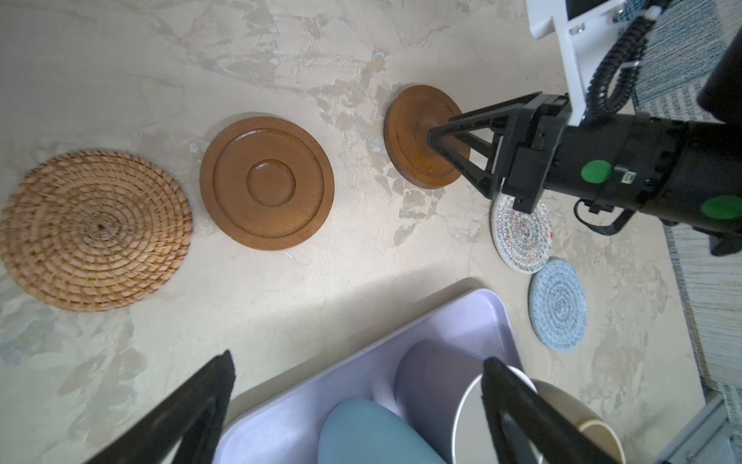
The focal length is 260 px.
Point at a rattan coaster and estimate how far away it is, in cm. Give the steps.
Pixel: (96, 226)
Endpoints: (96, 150), (96, 310)
Span in pixels = 310 - 150 = 160 px
Actual span ≈ 10.6 cm
Depth = focal length × actual span / span in pixels = 260 × 10.6 / 160 = 17.2 cm
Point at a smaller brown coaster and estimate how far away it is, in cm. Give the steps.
Pixel: (266, 169)
Endpoints: (200, 183), (333, 183)
Span in pixels = 333 - 200 = 133 px
Actual span ≈ 10.7 cm
Depth = focal length × actual span / span in pixels = 260 × 10.7 / 133 = 20.9 cm
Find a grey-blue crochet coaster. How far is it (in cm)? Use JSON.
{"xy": [557, 308], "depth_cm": 33.3}
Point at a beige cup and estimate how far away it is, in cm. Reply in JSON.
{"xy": [578, 414], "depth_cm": 21.2}
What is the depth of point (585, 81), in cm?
16.6
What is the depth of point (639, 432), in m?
0.369
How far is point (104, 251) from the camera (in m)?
0.182
